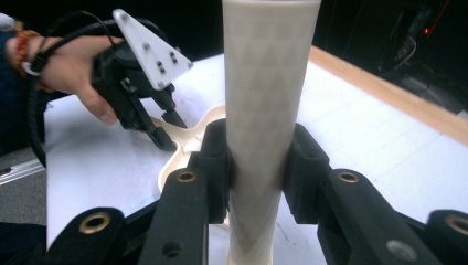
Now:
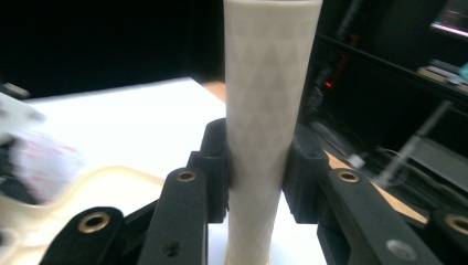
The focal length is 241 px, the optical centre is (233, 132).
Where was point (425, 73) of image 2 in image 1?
out of view
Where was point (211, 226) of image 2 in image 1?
hidden
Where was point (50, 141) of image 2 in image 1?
[178, 95]
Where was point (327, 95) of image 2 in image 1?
[424, 44]
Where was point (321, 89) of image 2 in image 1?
[416, 39]
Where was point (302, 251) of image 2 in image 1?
[382, 168]
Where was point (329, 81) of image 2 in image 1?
[427, 26]
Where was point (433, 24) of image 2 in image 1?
out of view
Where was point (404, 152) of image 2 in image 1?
out of view
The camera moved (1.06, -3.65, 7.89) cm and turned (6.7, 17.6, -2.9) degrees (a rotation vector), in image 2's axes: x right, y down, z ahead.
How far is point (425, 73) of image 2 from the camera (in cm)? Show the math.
Match in image 1: out of view, so can't triangulate
Depth ≈ 89.3 cm
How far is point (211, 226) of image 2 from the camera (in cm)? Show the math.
Match in image 1: hidden, so can't triangulate
Depth ≈ 25.2 cm
